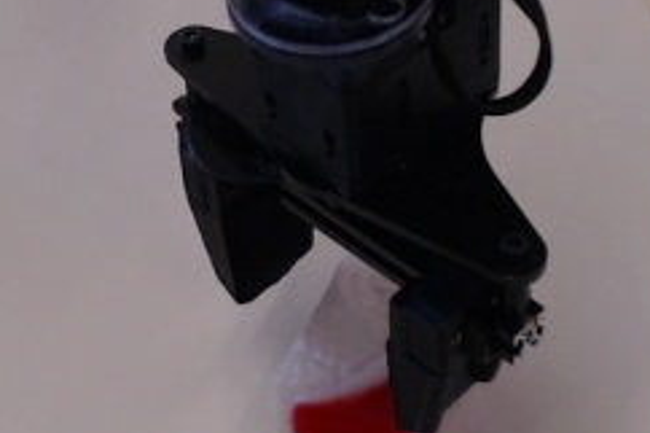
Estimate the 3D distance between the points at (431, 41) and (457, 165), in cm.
3.0
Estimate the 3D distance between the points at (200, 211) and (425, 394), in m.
0.07
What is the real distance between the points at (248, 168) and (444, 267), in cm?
6.0
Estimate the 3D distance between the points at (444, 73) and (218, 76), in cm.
5.5
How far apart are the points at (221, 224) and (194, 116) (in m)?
0.03
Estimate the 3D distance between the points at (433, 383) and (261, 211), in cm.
6.6
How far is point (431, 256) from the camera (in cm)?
34.0
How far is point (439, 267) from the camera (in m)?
0.33
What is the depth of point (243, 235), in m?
0.38
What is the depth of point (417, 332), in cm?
33.1
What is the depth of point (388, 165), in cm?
33.0
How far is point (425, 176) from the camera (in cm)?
33.2
